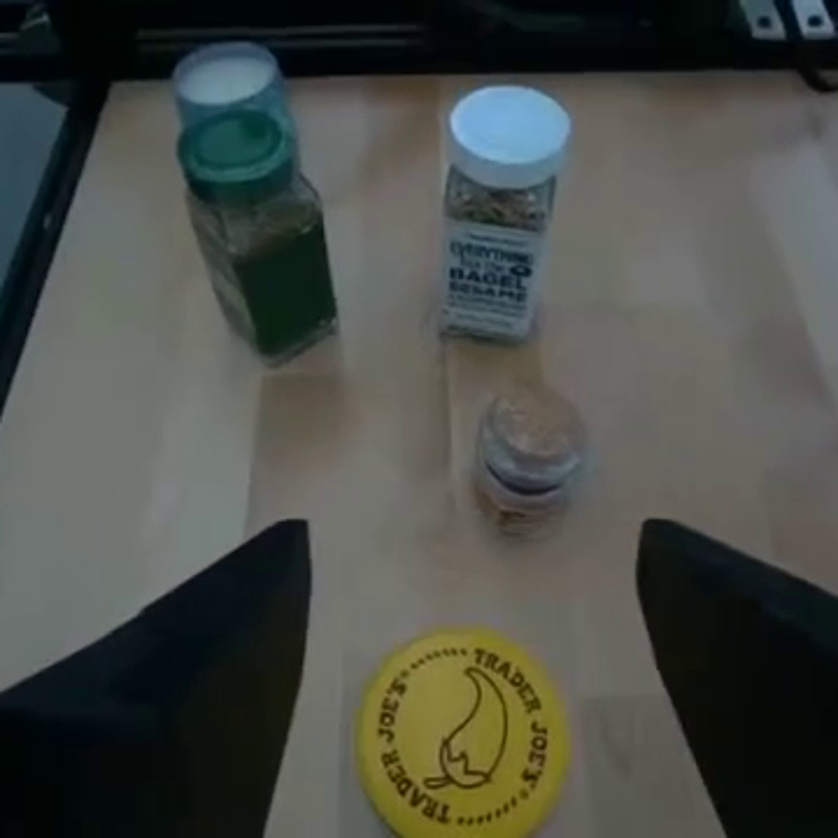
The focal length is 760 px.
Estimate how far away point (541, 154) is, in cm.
27.1
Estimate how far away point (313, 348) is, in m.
0.361
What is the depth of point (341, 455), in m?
0.331
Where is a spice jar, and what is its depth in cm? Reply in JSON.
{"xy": [250, 194], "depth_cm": 27.5}
